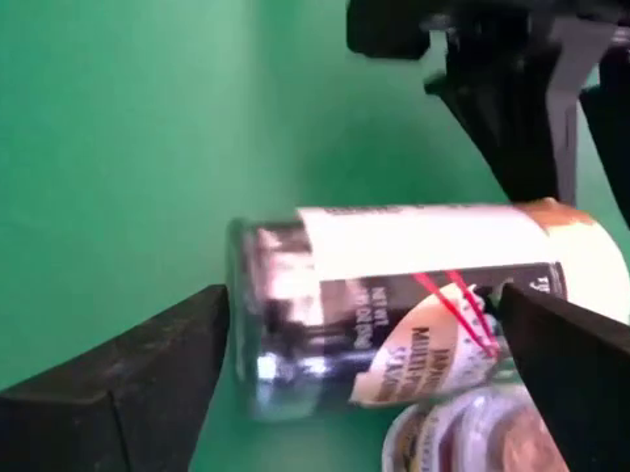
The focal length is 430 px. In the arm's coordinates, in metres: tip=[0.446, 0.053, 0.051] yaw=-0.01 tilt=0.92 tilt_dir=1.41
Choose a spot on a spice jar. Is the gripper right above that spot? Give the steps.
Spice jar: at (416, 281)
Where the gripper would land: (363, 307)
Offset right in the picture ≈ 0.011 m
Offset up in the picture ≈ 0.004 m
Picture right, in the arm's axes = (cos(yaw), sin(yaw)) = (cos(-0.01), sin(-0.01)) = (1.000, -0.010)
Picture up, in the arm's axes = (-sin(yaw), cos(yaw)) = (0.010, 1.000)
Move = offset right × picture right + offset up × picture up = 0.011 × (1.000, -0.010) + 0.004 × (0.010, 1.000) = (0.011, 0.004) m
New position = tip + move = (0.446, 0.053) + (0.011, 0.004) = (0.457, 0.057) m
Distance to move = √(0.011² + 0.004²) = 0.012 m
Lined up (within 0.02 m)? 0.012 < 0.02, so yes
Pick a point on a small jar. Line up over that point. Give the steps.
Small jar: at (469, 433)
Where the gripper would land: (363, 307)
Offset right in the picture ≈ 0.031 m
Offset up in the picture ≈ -0.027 m
Picture right, in the arm's axes = (cos(yaw), sin(yaw)) = (cos(-0.01), sin(-0.01)) = (1.000, -0.010)
Picture up, in the arm's axes = (-sin(yaw), cos(yaw)) = (0.010, 1.000)
Move = offset right × picture right + offset up × picture up = 0.031 × (1.000, -0.010) + (-0.027) × (0.010, 1.000) = (0.031, -0.027) m
New position = tip + move = (0.446, 0.053) + (0.031, -0.027) = (0.477, 0.026) m
Distance to move = √(0.031² + (-0.027)²) = 0.041 m
Already lined up (within 0.02 m)? 0.041 ≥ 0.02, so no
